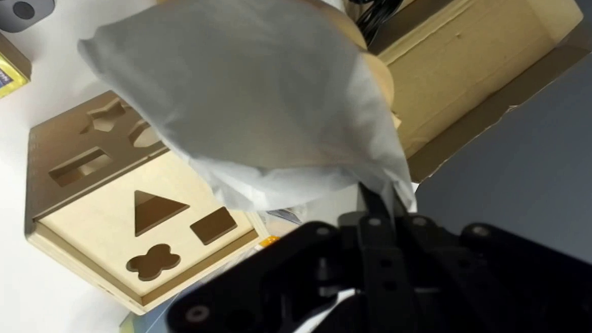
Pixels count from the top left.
| the spot at column 488, row 24 depth (from camera) | 43.6 cm. |
| lens-to-spot at column 410, row 44 distance | 42.9 cm. |
| the spot at column 353, row 14 depth estimate | 41.1 cm. |
| distance from the spot at column 326, row 161 to the spot at column 488, row 24 | 38.4 cm. |
| estimated 3D distance, the spot at column 353, row 14 to the spot at column 68, row 162 | 31.4 cm. |
| 3D dist the spot at column 410, row 44 to the spot at column 127, row 266 | 37.3 cm. |
| camera-to-spot at column 68, row 162 distance | 29.6 cm. |
